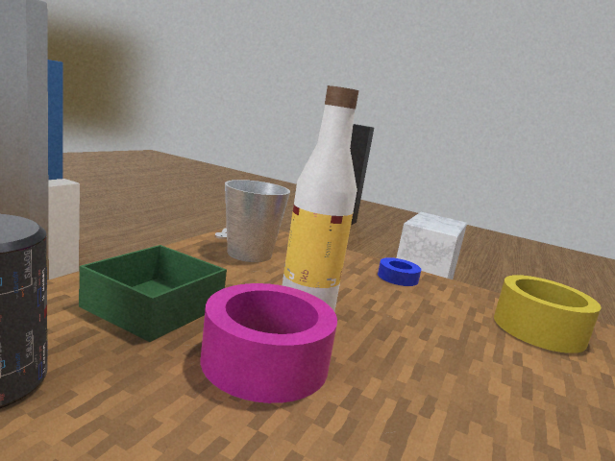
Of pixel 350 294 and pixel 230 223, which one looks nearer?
pixel 350 294

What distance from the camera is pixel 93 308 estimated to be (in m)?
0.409

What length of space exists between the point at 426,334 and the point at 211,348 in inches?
9.42

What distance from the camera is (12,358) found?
0.911 feet

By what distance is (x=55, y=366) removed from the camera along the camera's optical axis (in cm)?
33.2

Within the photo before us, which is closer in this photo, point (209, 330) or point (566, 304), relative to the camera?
point (209, 330)

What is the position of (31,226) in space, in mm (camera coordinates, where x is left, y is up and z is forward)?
(179, 3, 292)

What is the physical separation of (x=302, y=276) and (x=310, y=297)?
45 millimetres

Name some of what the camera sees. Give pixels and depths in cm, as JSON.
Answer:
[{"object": "cup", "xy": [254, 218], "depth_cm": 57.3}]

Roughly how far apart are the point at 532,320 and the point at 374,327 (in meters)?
0.173

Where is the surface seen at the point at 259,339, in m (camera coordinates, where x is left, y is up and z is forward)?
(0.034, -0.077, 0.319)

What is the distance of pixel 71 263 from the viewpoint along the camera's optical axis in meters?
2.162

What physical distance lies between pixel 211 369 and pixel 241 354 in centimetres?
3.5

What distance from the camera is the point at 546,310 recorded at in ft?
1.558

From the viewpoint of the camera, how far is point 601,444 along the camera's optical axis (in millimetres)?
341

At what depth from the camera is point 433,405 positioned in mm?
356

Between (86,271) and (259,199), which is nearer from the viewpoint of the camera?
(86,271)

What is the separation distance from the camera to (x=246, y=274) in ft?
1.826
